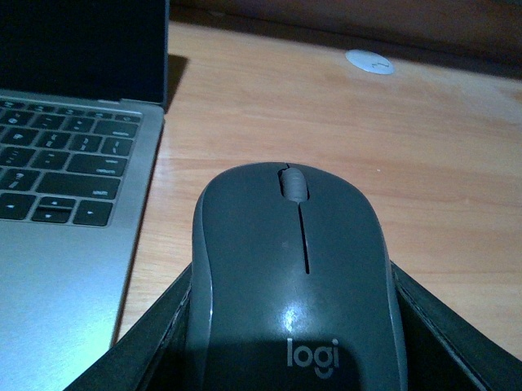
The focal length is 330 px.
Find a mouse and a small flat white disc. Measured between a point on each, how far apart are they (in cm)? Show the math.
Mouse: at (294, 277), depth ≈ 7.6 cm
Small flat white disc: at (369, 61), depth ≈ 44.4 cm
Offset across the image ≈ 25.1 cm
Depth offset = 44.4 - 7.6 = 36.8 cm
Straight-line distance = √(offset across the image² + depth offset²) = √(25.1² + 36.8²) = 44.5 cm
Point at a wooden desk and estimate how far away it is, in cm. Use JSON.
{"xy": [342, 138], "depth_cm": 29.9}
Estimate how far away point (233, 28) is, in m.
0.433
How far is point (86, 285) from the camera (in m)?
0.144
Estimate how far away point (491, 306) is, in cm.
19.2
